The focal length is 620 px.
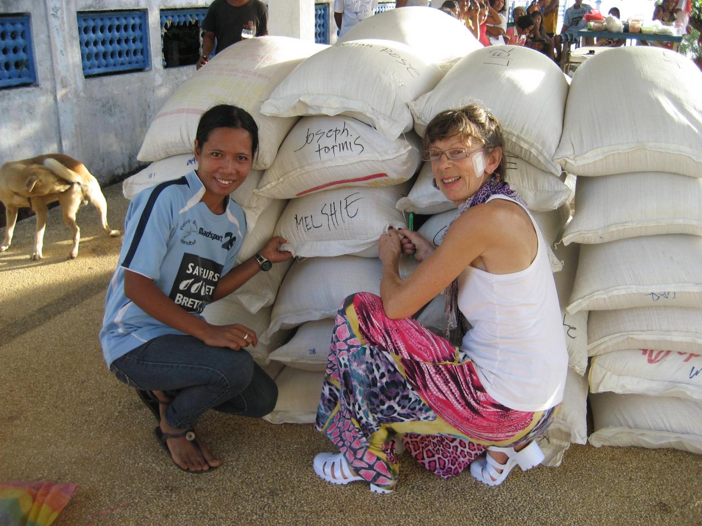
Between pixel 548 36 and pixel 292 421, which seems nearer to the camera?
pixel 292 421

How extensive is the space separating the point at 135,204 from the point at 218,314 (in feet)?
2.03

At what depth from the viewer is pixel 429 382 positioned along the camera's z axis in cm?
173

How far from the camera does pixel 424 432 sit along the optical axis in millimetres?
1846

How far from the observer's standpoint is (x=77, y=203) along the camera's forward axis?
362cm

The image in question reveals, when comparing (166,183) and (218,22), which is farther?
(218,22)

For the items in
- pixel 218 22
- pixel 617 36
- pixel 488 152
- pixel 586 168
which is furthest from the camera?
pixel 617 36

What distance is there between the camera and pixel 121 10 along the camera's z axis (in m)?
4.80

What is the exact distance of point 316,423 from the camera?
6.47 feet

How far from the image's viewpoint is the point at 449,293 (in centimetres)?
183

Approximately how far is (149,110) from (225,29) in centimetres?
105

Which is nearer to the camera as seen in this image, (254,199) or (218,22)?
(254,199)

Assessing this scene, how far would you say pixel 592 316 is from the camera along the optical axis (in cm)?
214

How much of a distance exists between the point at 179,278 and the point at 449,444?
979 mm

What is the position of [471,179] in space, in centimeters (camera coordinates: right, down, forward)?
(33, -23, 171)

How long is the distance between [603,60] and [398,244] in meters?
1.13

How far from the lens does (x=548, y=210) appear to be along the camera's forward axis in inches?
83.4

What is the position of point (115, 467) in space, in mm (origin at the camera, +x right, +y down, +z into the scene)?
(-737, 641, 1949)

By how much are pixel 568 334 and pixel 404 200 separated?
0.71 m

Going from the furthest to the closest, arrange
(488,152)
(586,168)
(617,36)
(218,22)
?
1. (617,36)
2. (218,22)
3. (586,168)
4. (488,152)

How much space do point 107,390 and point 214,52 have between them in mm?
3352

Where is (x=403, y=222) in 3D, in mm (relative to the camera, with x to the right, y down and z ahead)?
(187, -142, 2193)

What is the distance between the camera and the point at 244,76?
2328 millimetres
